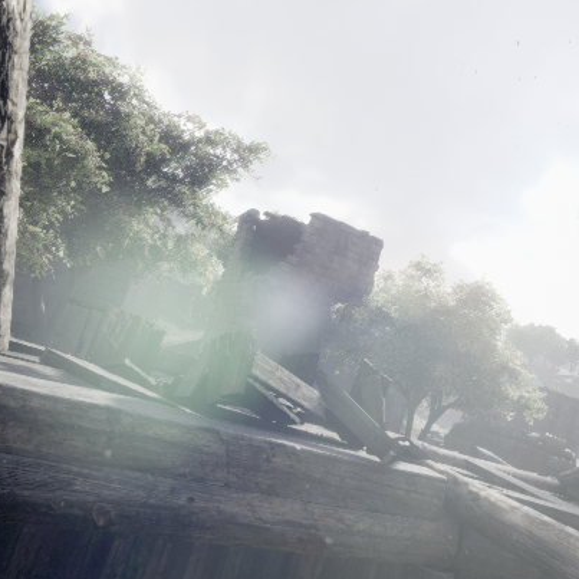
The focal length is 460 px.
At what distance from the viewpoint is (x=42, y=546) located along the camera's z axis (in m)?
5.60

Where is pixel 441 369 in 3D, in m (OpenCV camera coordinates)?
(4.95, 2.60, 14.20)

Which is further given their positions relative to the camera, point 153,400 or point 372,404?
point 372,404

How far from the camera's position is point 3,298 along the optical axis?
14.3ft

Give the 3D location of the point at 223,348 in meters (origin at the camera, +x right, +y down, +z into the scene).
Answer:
(-0.53, 0.50, 3.99)

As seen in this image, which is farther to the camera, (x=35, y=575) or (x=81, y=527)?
(x=35, y=575)

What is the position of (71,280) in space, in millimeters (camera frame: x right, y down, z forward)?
(-5710, -212, 13252)

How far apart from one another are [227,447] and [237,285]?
19.6m

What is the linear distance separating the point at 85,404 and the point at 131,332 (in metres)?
1.65

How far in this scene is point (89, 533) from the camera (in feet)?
18.8

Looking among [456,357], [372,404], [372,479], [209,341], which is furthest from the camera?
[209,341]

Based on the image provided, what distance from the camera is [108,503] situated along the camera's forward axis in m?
3.27

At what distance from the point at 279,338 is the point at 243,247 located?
598cm

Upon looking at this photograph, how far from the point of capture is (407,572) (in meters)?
4.39

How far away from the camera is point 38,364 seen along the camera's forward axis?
16.7 feet

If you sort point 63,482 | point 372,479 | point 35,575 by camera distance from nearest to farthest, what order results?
1. point 63,482
2. point 372,479
3. point 35,575

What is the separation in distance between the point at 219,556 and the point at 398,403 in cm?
2030

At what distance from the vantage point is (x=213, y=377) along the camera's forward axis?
394 cm

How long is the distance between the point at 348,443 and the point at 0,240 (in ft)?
13.3

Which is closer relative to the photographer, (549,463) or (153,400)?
(153,400)

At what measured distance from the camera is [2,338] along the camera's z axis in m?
4.92

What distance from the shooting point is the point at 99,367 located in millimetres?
4506

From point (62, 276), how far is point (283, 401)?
15399 mm
